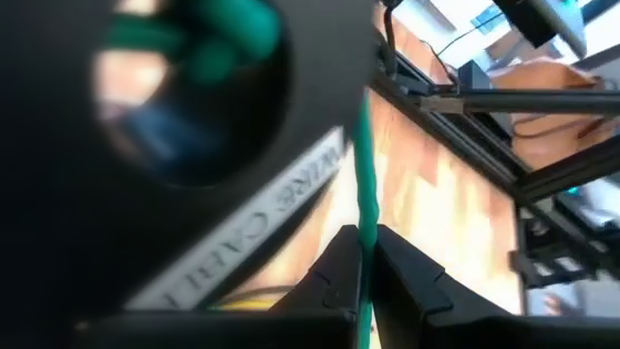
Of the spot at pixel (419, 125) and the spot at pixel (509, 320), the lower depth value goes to the spot at pixel (509, 320).
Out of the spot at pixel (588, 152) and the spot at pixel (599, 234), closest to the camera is the spot at pixel (588, 152).
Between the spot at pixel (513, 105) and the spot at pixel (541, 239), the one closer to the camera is the spot at pixel (513, 105).
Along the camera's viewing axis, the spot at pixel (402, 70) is 17.8 inches out.
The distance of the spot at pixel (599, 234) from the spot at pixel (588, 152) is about 8.9 inches.
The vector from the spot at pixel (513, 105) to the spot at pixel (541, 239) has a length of 11.0 inches.
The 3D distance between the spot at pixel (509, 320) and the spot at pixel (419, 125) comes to 17.7 inches.
